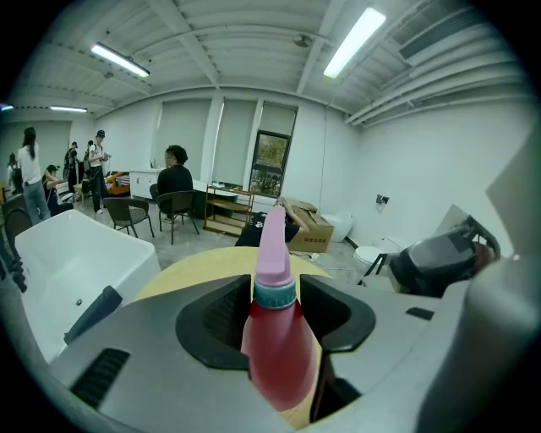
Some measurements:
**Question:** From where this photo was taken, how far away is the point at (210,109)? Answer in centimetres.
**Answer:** 205.5 cm

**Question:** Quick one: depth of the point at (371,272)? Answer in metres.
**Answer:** 0.872 m

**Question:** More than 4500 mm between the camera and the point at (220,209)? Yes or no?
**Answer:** No

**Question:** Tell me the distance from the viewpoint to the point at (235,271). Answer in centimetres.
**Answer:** 34.3 cm

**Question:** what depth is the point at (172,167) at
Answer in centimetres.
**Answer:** 116.6 cm

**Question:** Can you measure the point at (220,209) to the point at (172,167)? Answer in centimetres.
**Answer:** 102.2 cm

